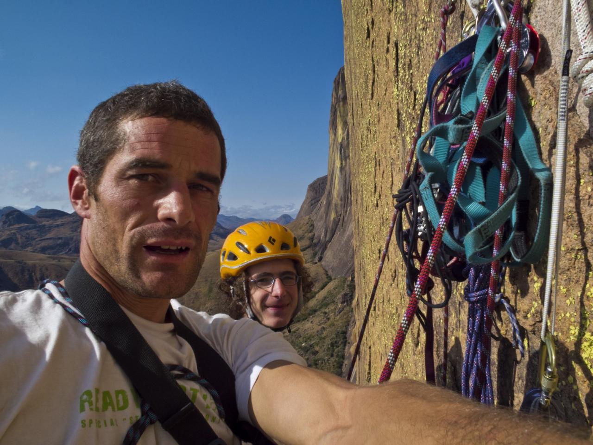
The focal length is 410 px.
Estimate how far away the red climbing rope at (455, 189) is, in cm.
38.4
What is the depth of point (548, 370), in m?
0.330
